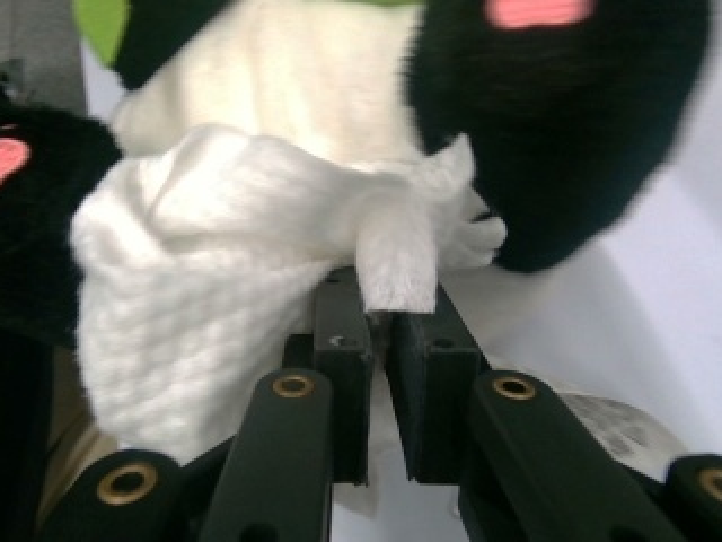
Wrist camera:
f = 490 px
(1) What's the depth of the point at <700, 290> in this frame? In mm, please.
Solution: Roughly 187 mm.
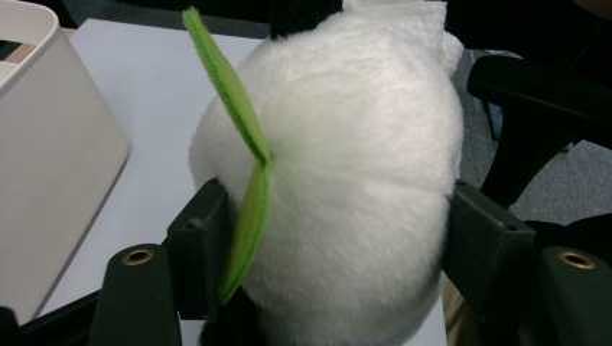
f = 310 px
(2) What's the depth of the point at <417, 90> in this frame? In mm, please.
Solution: Roughly 81 mm.
